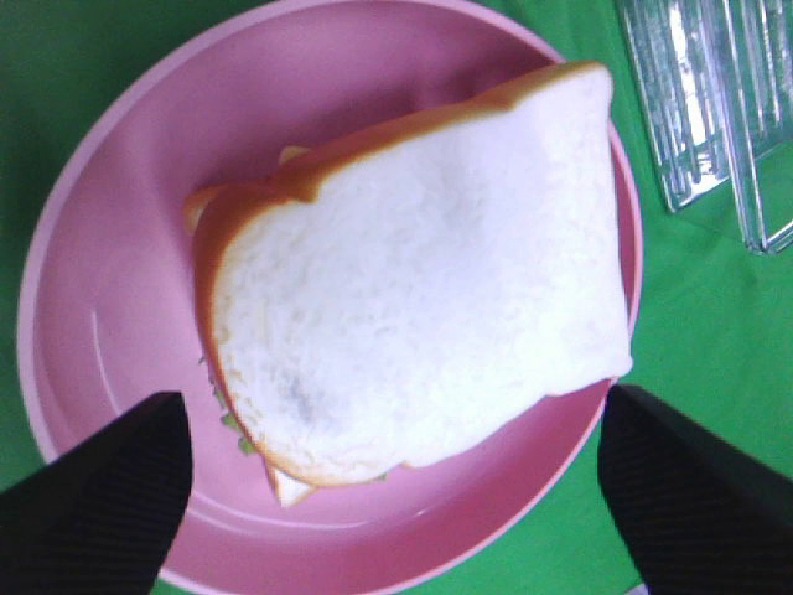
**aligned with the bread slice at (416, 282) within 3 centimeters?**
Yes

**aligned with the plate at (295, 71) within 3.5 centimeters?**
No

**Quick one: depth of the bread slice at (416, 282)? Tell me briefly.**
It's roughly 16.6 centimeters from the lens.

**Going 20 centimeters along the direction the fingers point: short of the plate at (295, 71) still?**
No

